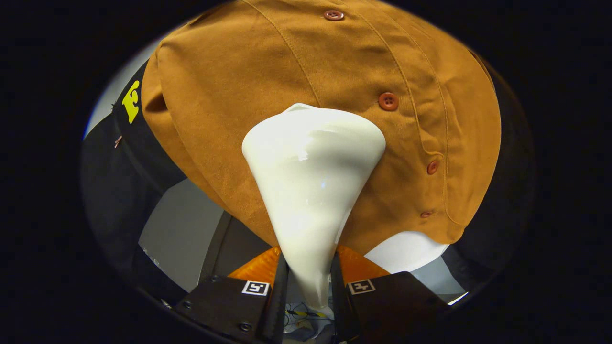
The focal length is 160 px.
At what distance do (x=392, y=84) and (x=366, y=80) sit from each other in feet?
0.065

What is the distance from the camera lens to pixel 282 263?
101mm

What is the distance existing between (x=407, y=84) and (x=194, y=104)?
6.58 inches

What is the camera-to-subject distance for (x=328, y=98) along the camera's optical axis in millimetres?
90

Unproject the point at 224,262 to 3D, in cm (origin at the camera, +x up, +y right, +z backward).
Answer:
(-10.5, -9.2, -12.9)

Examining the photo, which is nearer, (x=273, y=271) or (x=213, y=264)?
(x=273, y=271)

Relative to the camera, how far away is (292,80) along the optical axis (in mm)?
86

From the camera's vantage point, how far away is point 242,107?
0.096 m

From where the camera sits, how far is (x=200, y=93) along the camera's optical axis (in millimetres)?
85

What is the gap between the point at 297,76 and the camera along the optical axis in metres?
0.084

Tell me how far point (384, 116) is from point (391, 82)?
0.102 ft

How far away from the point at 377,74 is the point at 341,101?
0.036 metres

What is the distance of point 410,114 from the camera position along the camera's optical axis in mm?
87

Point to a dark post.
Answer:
(215, 249)

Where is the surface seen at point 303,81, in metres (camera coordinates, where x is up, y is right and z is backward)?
(0.074, -0.004, -0.086)

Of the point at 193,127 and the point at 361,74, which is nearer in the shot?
the point at 361,74

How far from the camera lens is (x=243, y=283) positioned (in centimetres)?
6.3

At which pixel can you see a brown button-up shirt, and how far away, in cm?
(229, 96), 9.1 cm

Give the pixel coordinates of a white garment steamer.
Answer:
(311, 181)

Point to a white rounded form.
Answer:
(406, 251)

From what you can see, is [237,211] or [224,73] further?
[237,211]
